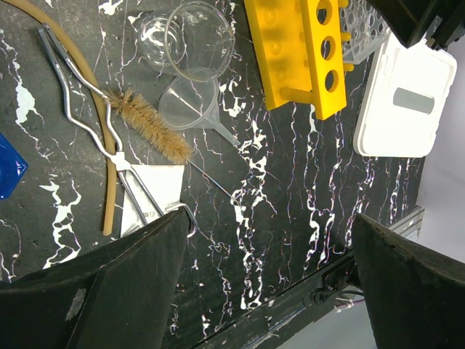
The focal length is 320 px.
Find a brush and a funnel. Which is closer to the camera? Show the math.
Brush: at (137, 112), depth ~ 27.1 cm
Funnel: at (188, 110), depth ~ 31.6 cm
Compare the depths: 27.1 < 31.6
Closer: brush
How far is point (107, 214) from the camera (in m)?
0.294
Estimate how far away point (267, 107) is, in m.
0.384
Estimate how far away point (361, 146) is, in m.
0.529
